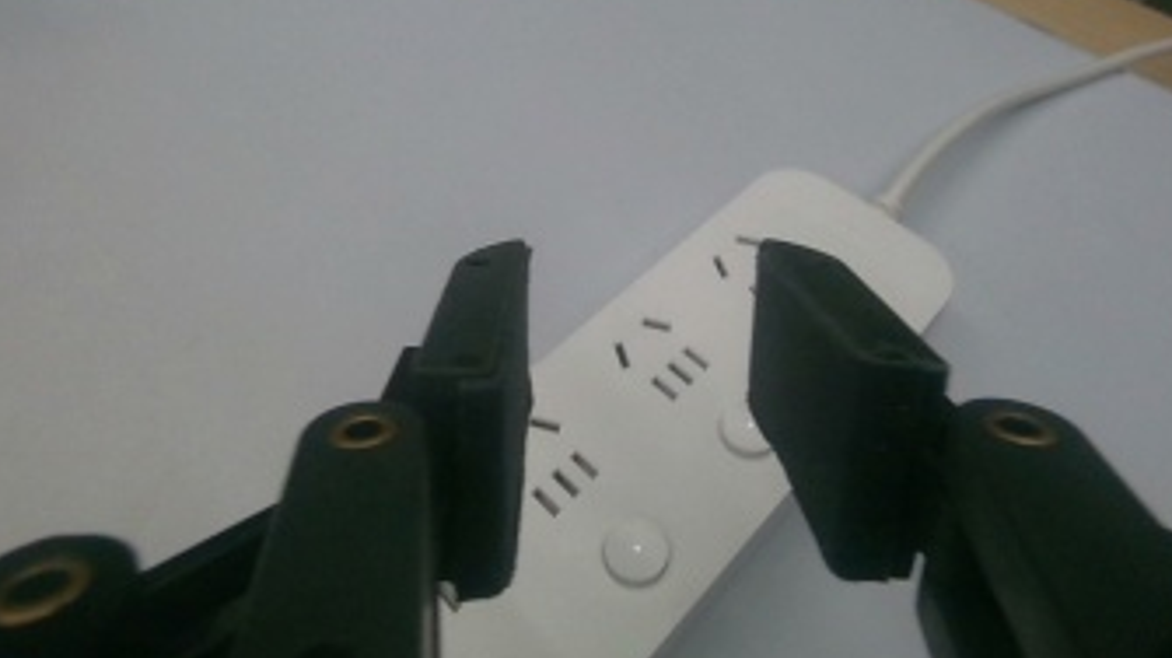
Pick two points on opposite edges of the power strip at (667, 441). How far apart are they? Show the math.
Actual span ≈ 6.5 cm
Endpoints: (557, 351), (765, 522)
Span in pixels = √((765 − 557)² + (522 − 351)²) = 269 px
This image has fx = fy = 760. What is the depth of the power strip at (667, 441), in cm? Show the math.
Distance = focal length × actual span / span in pixels = 760 × 6.5 / 269 = 18.4 cm
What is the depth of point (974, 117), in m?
0.292
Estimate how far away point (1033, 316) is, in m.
0.248
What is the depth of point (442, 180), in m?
0.278
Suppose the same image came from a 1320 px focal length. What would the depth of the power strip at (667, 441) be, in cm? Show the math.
Distance = focal length × actual span / span in pixels = 1320 × 6.5 / 269 = 31.9 cm
